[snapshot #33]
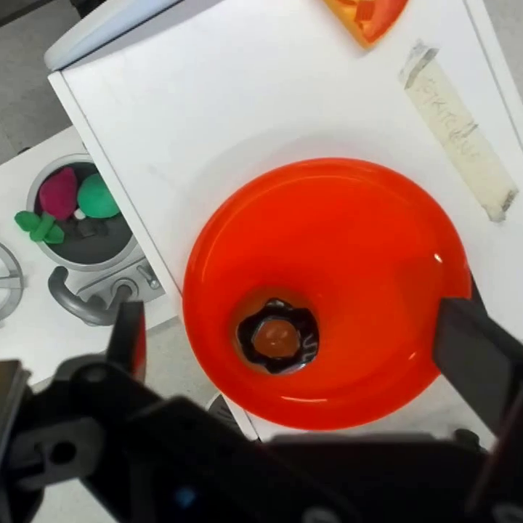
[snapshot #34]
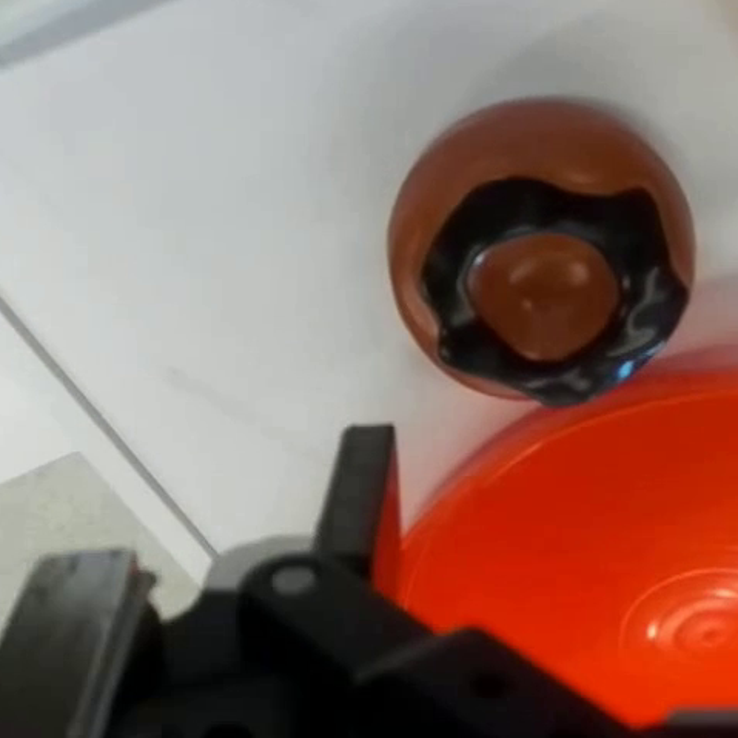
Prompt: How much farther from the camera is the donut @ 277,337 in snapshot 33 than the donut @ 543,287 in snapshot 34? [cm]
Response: 14.0 centimetres

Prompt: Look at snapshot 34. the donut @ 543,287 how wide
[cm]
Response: 5.8 centimetres

